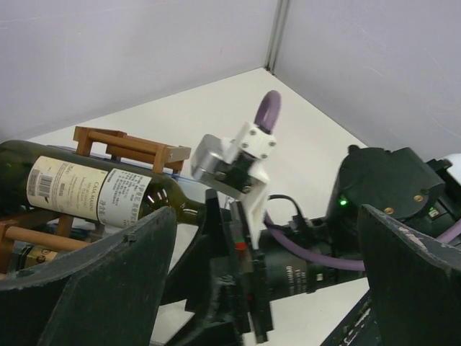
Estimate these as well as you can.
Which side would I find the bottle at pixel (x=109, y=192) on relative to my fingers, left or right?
left

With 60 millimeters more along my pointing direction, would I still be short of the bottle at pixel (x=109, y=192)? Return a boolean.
true

